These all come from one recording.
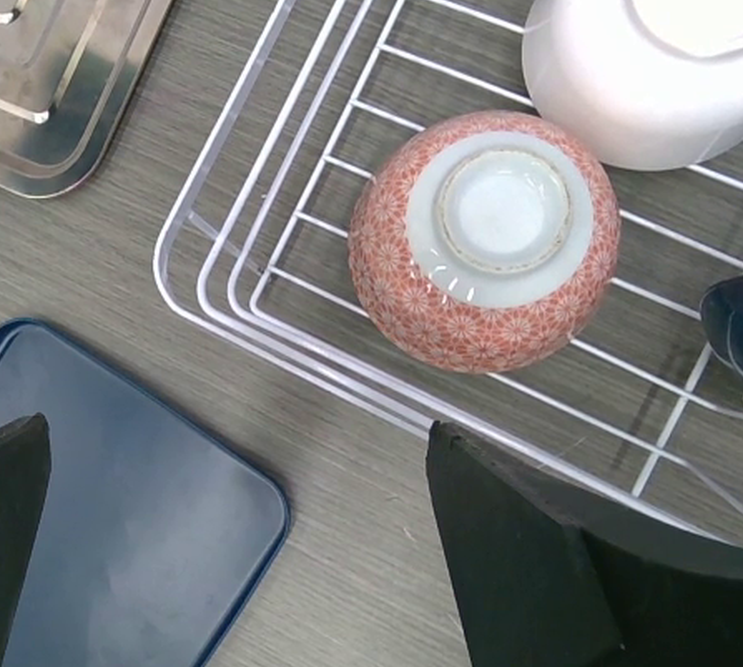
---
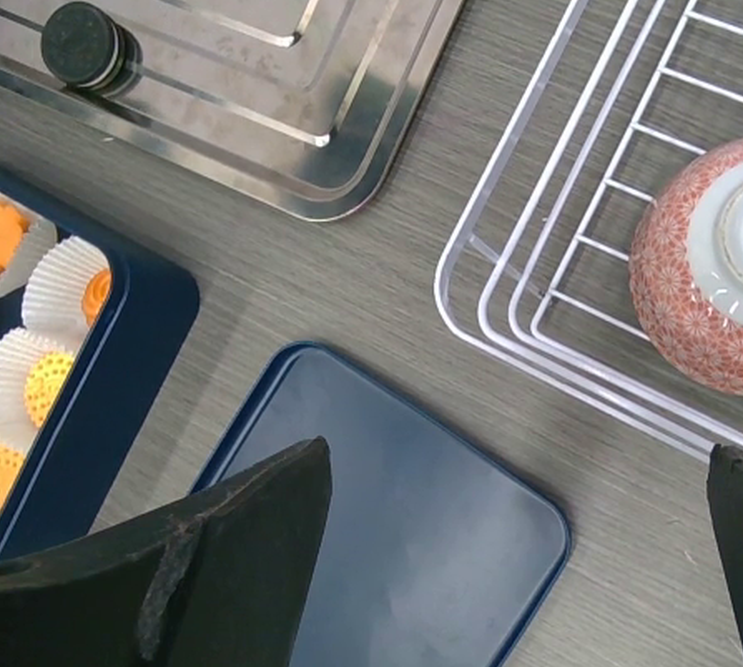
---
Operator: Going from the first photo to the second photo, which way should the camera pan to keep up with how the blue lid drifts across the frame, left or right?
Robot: right
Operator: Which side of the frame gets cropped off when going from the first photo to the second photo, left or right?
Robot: right
